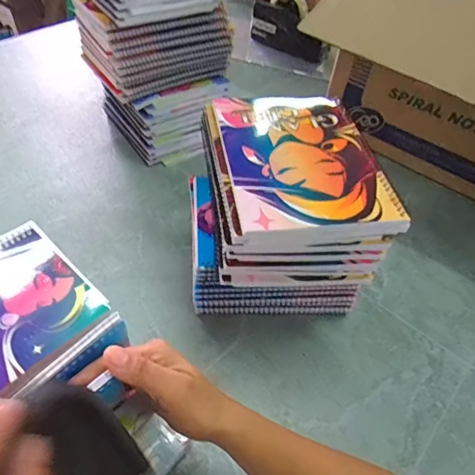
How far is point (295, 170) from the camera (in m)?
0.38
